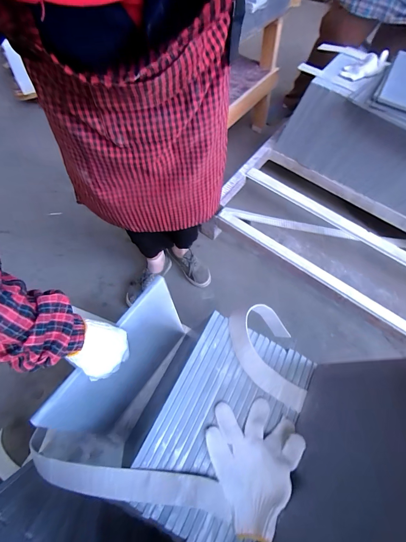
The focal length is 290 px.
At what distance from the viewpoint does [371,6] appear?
1047mm

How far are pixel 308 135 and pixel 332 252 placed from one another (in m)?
0.47

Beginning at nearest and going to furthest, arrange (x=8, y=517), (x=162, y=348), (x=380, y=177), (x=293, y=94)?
1. (x=8, y=517)
2. (x=162, y=348)
3. (x=380, y=177)
4. (x=293, y=94)

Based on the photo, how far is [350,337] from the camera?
3.448ft

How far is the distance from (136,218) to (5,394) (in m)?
0.72

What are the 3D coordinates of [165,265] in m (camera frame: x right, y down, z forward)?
(-0.144, -0.022, 1.107)

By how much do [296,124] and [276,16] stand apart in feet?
1.31

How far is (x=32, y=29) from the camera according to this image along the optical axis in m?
0.20

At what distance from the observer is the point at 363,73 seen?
969mm

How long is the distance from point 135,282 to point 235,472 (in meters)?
0.75

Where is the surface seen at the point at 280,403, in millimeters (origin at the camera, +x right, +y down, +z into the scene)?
(126, 214, 461)

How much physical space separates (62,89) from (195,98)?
0.682 feet

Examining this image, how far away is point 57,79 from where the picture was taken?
16.56 inches

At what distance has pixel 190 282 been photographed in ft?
3.65

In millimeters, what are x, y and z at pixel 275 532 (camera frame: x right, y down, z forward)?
(91, 327, 357)

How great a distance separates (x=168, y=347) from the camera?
0.76 m

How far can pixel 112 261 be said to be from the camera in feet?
3.67

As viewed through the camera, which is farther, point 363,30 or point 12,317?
point 363,30

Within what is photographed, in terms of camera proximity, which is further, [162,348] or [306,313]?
[306,313]

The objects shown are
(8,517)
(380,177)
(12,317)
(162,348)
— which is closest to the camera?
(12,317)

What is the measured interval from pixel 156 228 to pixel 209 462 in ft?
1.85

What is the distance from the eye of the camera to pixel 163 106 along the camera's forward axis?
0.49 metres

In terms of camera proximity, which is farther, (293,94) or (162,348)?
(293,94)
